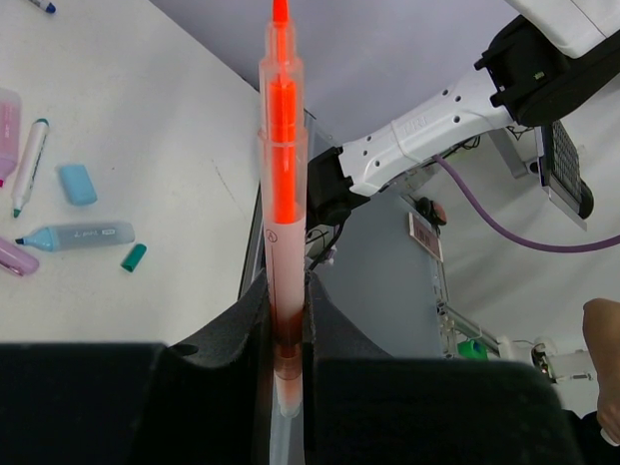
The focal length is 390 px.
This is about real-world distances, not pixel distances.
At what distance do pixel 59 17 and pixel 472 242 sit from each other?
1.205 m

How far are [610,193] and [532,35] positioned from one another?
37.18 inches

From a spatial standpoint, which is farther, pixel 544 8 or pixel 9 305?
pixel 9 305

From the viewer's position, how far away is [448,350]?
843 mm

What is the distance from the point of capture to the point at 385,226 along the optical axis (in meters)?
0.865

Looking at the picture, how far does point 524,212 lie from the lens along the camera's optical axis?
115.0 centimetres

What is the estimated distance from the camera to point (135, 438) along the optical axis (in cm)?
3.5

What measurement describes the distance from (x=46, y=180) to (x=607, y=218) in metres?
1.378

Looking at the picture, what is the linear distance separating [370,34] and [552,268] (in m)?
1.159

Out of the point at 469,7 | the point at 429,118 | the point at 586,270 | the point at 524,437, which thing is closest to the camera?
the point at 524,437

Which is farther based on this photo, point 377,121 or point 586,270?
point 586,270

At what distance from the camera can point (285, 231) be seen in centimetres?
9.4

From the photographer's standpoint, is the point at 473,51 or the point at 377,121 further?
the point at 377,121

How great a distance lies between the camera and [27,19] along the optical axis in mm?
428

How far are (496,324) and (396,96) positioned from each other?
4.549 ft

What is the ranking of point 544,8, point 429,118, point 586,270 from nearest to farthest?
point 544,8 < point 429,118 < point 586,270

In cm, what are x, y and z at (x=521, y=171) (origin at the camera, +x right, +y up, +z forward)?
(45.4, 13.2, 83.4)

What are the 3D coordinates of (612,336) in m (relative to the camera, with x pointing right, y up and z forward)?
(0.654, -0.226, 0.838)

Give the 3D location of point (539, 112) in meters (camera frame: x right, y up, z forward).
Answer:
(0.224, 0.117, 0.378)

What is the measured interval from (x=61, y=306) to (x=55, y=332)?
0.023 metres

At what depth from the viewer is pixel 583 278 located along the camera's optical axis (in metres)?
1.443

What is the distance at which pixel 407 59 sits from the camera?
0.702m

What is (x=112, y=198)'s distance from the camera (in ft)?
1.374
